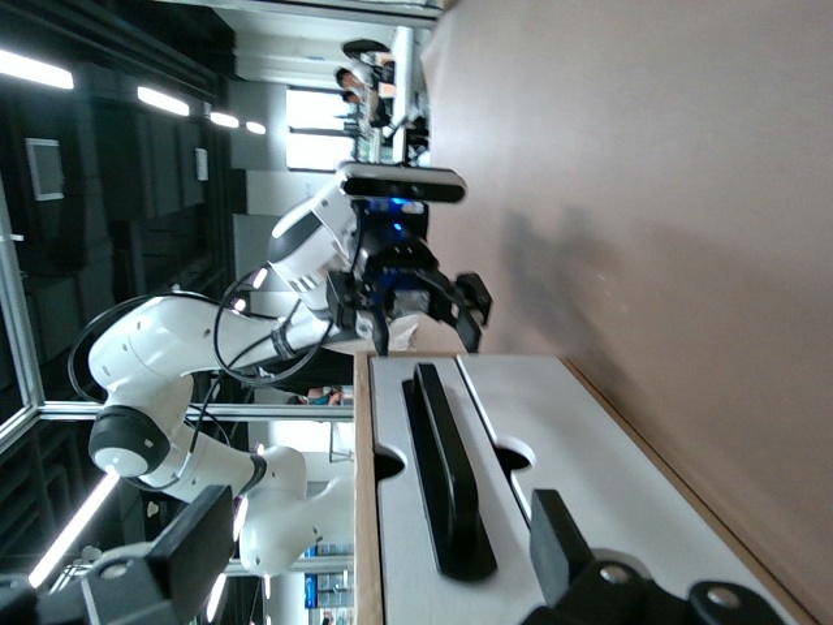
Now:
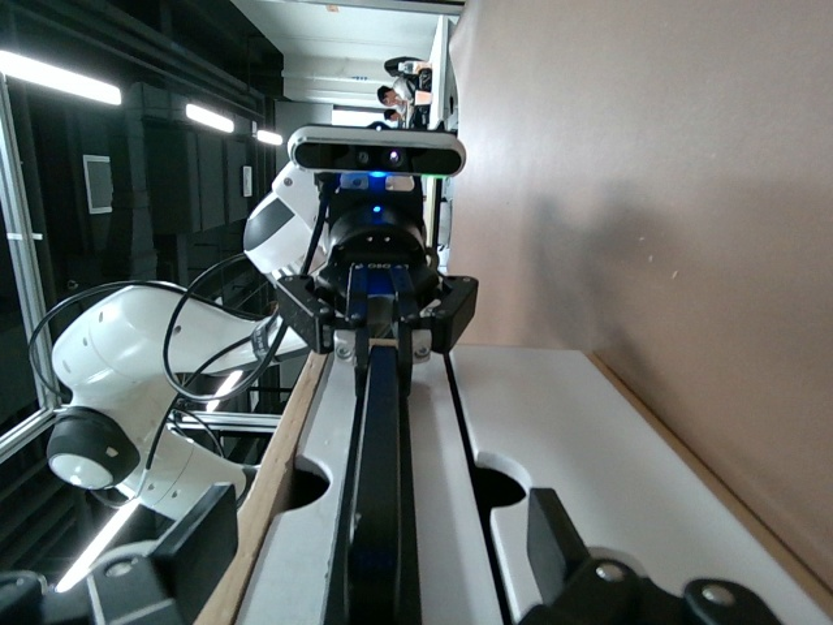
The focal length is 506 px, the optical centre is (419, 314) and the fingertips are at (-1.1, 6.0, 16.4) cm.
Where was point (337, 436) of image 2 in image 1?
[400, 429]
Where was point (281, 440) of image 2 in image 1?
[362, 433]
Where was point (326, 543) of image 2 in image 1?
[417, 498]
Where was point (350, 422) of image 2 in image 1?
[405, 418]
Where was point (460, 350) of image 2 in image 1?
[464, 355]
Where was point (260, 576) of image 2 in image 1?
[384, 517]
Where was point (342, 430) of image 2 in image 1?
[402, 424]
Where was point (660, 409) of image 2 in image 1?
[623, 409]
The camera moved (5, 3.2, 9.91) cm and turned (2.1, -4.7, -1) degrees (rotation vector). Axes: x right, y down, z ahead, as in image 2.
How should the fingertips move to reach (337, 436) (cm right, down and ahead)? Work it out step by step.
Same point in image 1: (400, 429)
Lens distortion: small
Without the rotation = (400, 429) rotated by (-2.1, 4.7, 1) degrees = (439, 449)
Shift in x = 439 - 337 = 102 px
Pixels from centre = 439 - 419 = 20 px
Depth = (focal length * move right - pixels from centre * move ahead) / shift = (506 * 5 - 20 * 9.91) / 102 = (2530 - 198.2) / 102 = 2331.8 / 102 = 22.9 cm
Right of the camera = (x - centre x) * depth / focal length = (337 - 419) * 22.9 / 506 = -3.7 cm
Down from the camera = (y - centre y) * depth / focal length = (436 - 314) * 22.9 / 506 = 5.5 cm
Offset = (right, down, depth) - fingertips = (-3.7, 5.5, 22.9) - (-1.1, 6.0, 16.4) = (-2.6, -0.5, 6.5) cm
Between the fingers? no
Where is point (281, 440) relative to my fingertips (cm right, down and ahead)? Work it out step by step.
Same point in image 1: (362, 433)
Lens distortion: small
Without the rotation = (362, 433) rotated by (-2.1, 4.7, 1) degrees = (401, 451)
Shift in x = 401 - 281 = 120 px
Pixels from centre = 401 - 419 = -18 px
Depth = (focal length * move right - pixels from centre * move ahead) / shift = (506 * 5 - (-18) * 9.91) / 120 = (2530 - (-178.38)) / 120 = 2708.38 / 120 = 22.6 cm
Right of the camera = (x - centre x) * depth / focal length = (281 - 419) * 22.6 / 506 = -6.2 cm
Down from the camera = (y - centre y) * depth / focal length = (440 - 314) * 22.6 / 506 = 5.6 cm
Offset = (right, down, depth) - fingertips = (-6.2, 5.6, 22.6) - (-1.1, 6.0, 16.4) = (-5.1, -0.4, 6.2) cm
Between the fingers? no
